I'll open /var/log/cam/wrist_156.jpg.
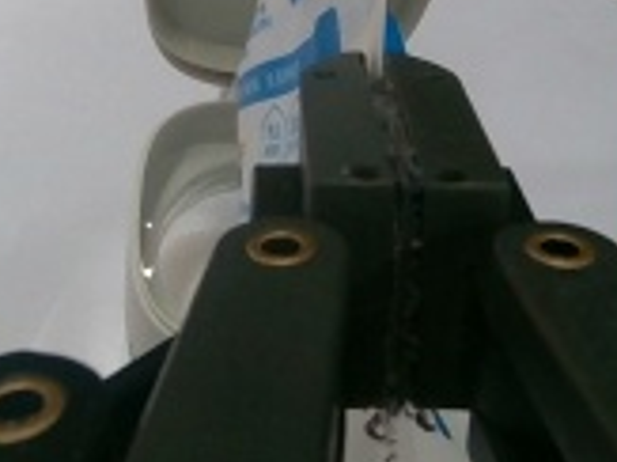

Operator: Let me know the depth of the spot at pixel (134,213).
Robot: 0.205 metres
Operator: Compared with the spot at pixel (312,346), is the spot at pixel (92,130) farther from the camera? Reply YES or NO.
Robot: YES
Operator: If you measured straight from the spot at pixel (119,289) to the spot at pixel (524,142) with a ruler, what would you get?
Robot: 0.199 metres
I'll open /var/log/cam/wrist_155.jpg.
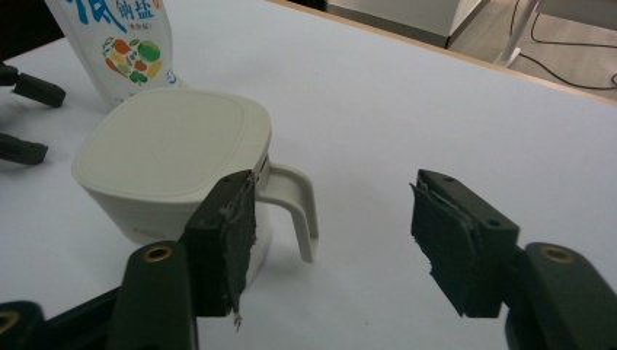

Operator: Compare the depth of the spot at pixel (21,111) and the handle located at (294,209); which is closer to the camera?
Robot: The handle located at (294,209)
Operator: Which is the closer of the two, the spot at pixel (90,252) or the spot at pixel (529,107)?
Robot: The spot at pixel (90,252)
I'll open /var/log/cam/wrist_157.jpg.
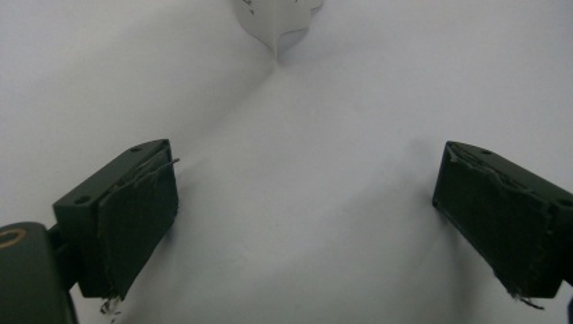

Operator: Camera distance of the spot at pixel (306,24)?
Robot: 0.130 metres
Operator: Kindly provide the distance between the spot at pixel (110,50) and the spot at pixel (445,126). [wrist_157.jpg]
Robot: 0.143 metres
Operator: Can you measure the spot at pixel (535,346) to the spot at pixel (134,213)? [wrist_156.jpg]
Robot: 0.150 metres
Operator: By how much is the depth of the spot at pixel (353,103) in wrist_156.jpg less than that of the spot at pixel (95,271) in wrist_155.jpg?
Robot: 0.123 metres
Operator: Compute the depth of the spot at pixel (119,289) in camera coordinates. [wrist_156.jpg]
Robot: 0.304 metres
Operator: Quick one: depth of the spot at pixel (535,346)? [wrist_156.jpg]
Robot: 0.070 metres
